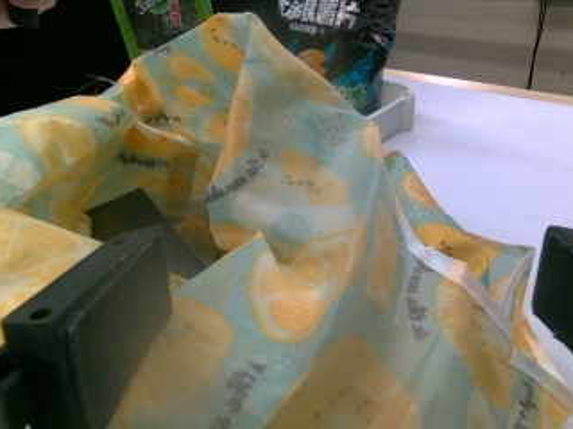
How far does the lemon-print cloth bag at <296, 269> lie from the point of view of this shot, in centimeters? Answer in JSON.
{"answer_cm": 11.7}
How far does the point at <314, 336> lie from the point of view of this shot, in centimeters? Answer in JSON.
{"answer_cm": 8.6}
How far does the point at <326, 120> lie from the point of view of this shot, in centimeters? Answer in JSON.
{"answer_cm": 15.8}
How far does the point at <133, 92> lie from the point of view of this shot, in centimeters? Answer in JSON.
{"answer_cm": 24.8}
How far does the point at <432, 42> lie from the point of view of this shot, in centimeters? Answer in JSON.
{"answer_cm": 148.4}
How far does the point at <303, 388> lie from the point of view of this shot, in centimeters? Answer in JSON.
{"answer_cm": 7.9}
